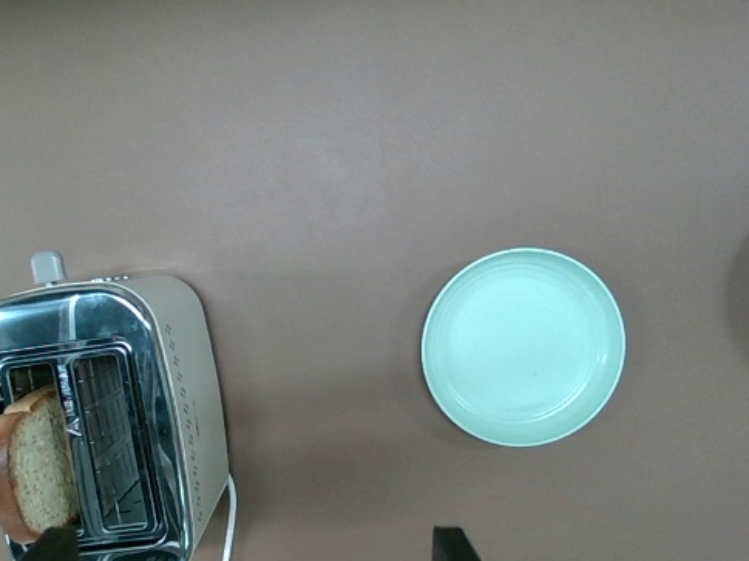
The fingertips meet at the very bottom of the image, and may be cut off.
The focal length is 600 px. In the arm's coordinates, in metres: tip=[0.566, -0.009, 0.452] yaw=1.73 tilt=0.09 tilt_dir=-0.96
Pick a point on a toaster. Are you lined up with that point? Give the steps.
Toaster: at (122, 345)
Where the gripper would land: (322, 316)
Gap right in the image ≈ -0.142 m
Gap up in the image ≈ 0.004 m
Image right, in the arm's axes = (cos(yaw), sin(yaw)) = (cos(1.73), sin(1.73)) = (-0.159, 0.987)
Image up, in the arm's axes = (-sin(yaw), cos(yaw)) = (-0.987, -0.159)
Move = gap right · image right + gap up · image up = -0.142 · (-0.159, 0.987) + 0.004 · (-0.987, -0.159) = (0.019, -0.141) m
New position = tip + move = (0.566, -0.009) + (0.019, -0.141) = (0.585, -0.150) m
Length of the move = √(0.019² + (-0.141)²) = 0.142 m
Lined up (within 0.02 m)? 0.142 ≥ 0.02, so no
